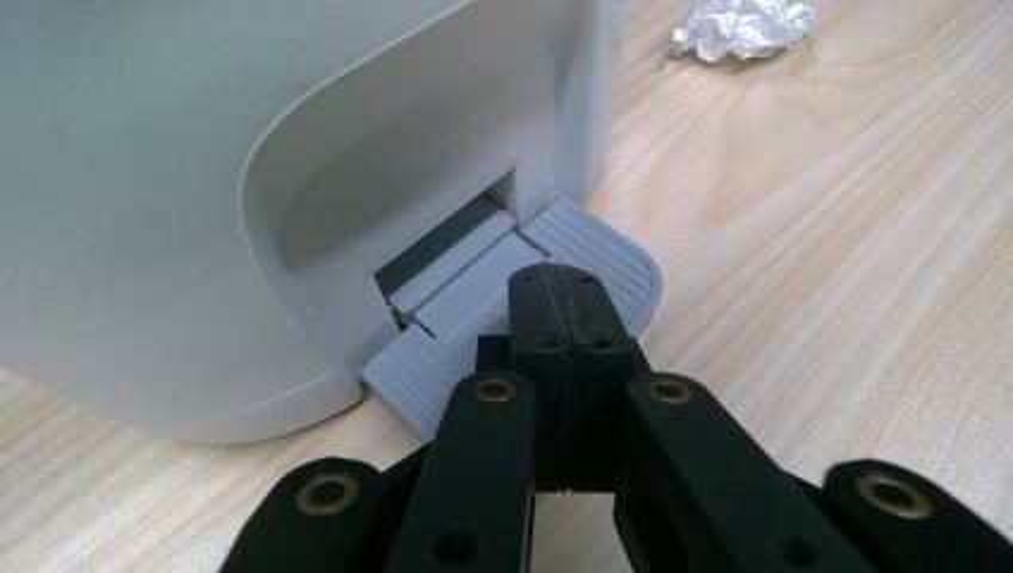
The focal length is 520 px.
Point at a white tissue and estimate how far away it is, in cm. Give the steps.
Position in the image: (746, 29)
Opposite edges: (677, 31), (808, 31)
Apparent span = 808 - 677 = 131 px
Real span ~ 4.3 cm
Distance from the camera = focal length * real span / apparent span = 520 * 4.3 / 131 = 17.1 cm
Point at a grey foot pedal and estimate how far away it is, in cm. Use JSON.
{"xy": [447, 302], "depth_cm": 12.2}
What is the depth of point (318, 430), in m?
0.12
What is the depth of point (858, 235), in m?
0.14
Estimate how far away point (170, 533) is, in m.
0.11
